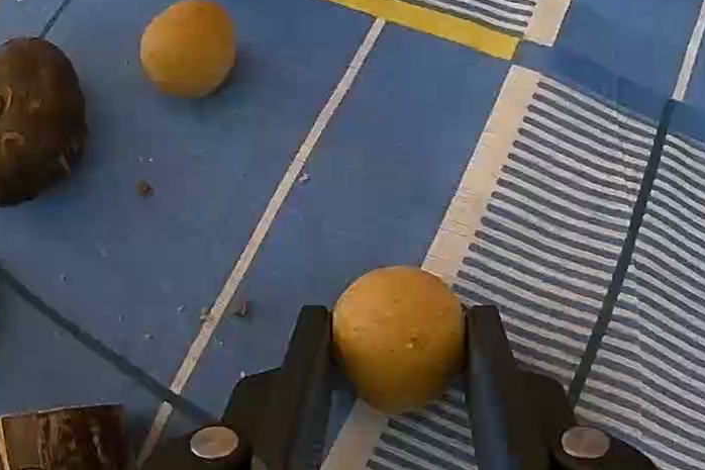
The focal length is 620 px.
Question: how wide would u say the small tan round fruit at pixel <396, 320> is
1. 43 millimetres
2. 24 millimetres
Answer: 2. 24 millimetres

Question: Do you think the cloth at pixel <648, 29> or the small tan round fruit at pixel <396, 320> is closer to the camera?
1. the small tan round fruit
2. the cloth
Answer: 1. the small tan round fruit

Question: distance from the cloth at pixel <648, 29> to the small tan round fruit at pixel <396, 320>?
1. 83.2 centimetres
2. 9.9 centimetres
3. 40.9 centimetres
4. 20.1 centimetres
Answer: 2. 9.9 centimetres

